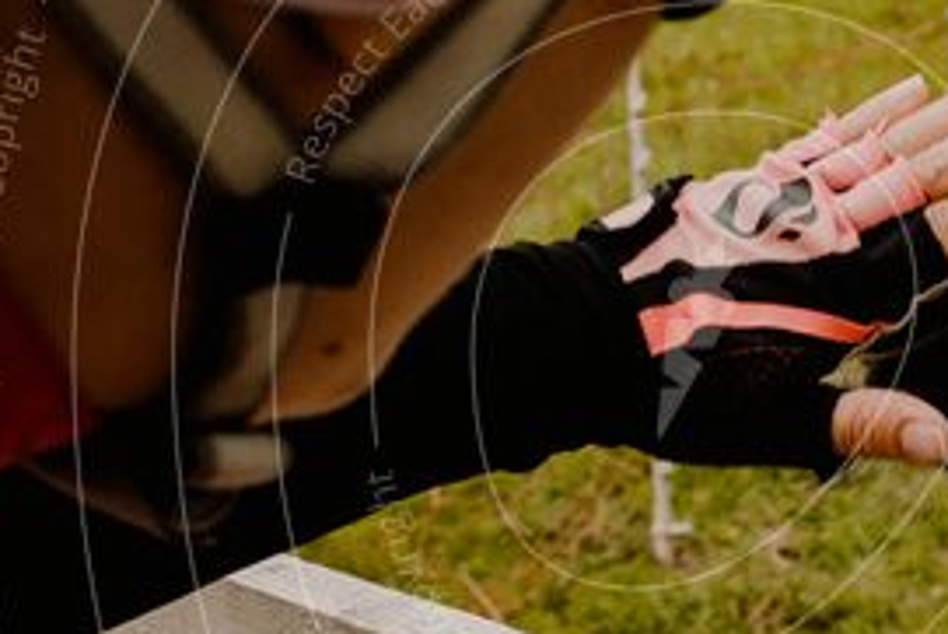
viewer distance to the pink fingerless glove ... 39 inches
